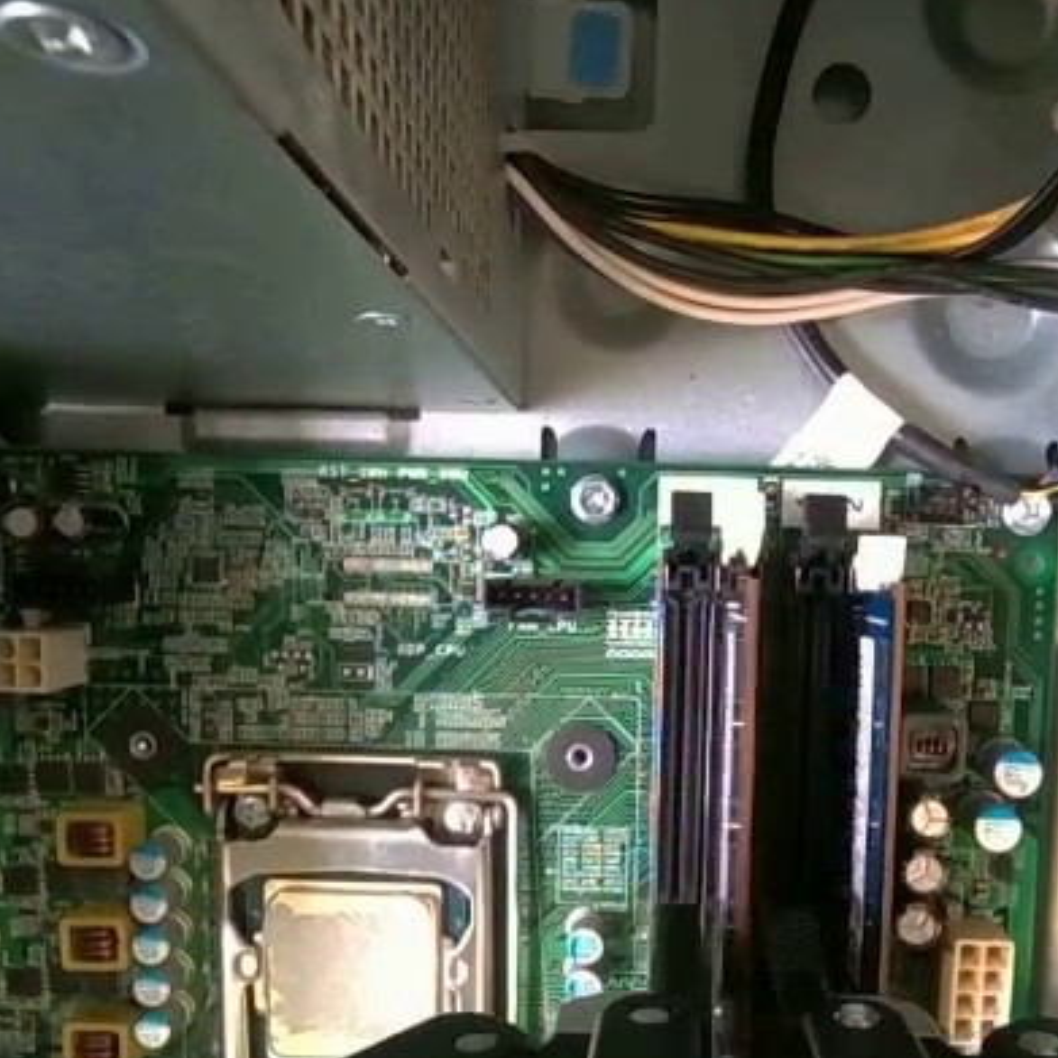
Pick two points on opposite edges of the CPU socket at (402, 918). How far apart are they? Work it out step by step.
Actual size ~ 5.0 cm
Edge pixels: (224, 931), (515, 910)
Size in the image = sqrt((515 - 224)**2 + (931 - 910)**2) = 292 px
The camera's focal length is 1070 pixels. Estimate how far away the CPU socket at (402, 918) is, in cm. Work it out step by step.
Depth = focal length * actual size / size in the image = 1070 * 5.0 / 292 = 18.3 cm
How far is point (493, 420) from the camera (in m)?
0.186
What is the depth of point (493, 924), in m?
0.182
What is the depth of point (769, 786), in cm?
16.0
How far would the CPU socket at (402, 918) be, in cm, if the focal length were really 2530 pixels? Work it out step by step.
Depth = focal length * actual size / size in the image = 2530 * 5.0 / 292 = 43.3 cm
